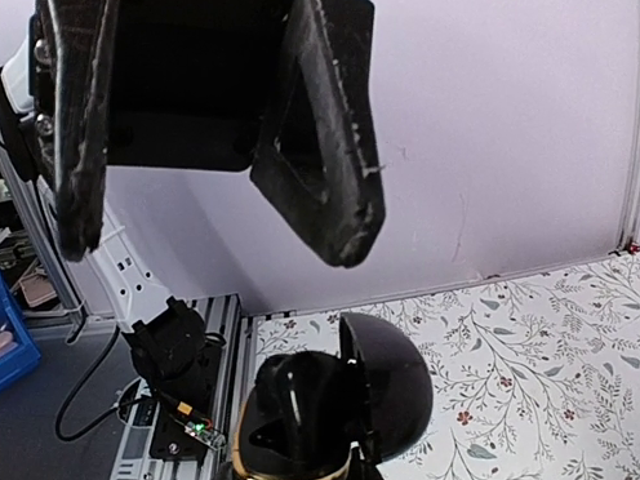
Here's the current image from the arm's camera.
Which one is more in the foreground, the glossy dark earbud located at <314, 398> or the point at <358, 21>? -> glossy dark earbud located at <314, 398>
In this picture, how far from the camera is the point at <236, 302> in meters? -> 0.709
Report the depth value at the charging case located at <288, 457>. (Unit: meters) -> 0.069
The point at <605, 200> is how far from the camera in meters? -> 0.675
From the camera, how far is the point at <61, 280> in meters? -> 0.665
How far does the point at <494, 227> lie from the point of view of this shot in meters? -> 0.691
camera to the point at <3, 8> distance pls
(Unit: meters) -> 0.452
